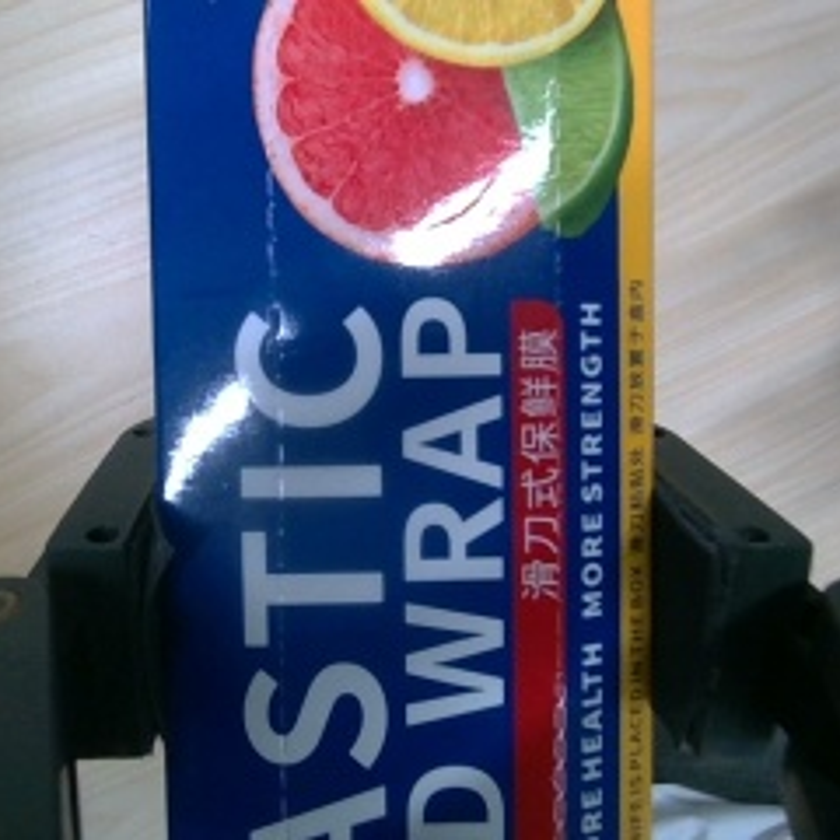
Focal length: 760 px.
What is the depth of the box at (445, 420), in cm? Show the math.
Real size ≈ 5.3 cm
Endpoints: (159, 420), (649, 420)
Size in pixels = 649 - 159 = 490 px
Distance from the camera = focal length * real size / size in pixels = 760 * 5.3 / 490 = 8.2 cm
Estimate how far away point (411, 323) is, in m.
0.081
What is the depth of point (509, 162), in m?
0.081
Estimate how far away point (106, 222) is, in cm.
28.5
